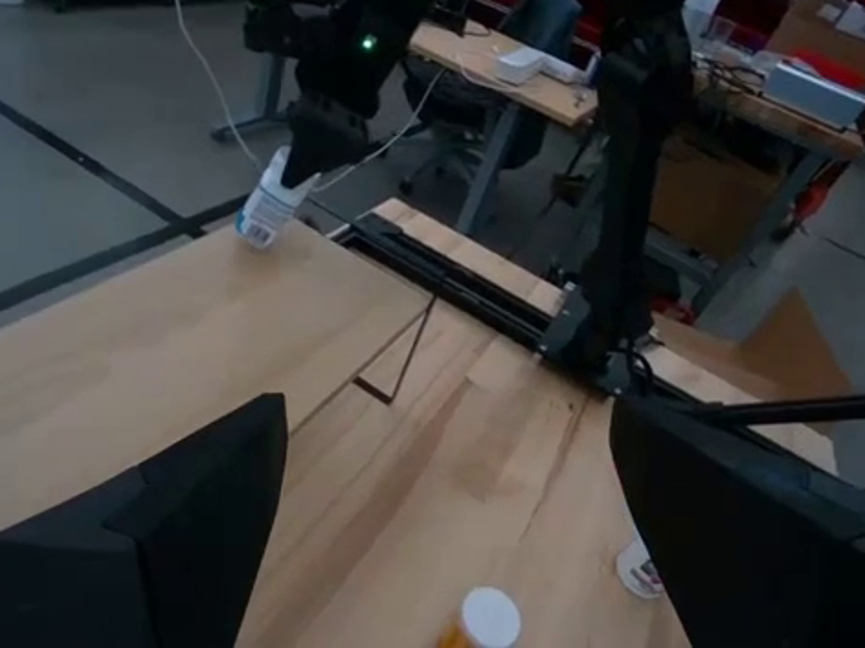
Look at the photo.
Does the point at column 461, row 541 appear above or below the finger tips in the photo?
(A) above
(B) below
B
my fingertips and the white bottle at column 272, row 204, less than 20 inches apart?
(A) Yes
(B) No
A
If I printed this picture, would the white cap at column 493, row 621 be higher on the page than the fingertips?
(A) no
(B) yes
A
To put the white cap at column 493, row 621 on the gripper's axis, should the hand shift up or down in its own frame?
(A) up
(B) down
B
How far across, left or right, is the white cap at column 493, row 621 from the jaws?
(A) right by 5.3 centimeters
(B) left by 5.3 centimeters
A
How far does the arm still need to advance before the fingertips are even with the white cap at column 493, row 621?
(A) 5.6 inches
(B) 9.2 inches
B
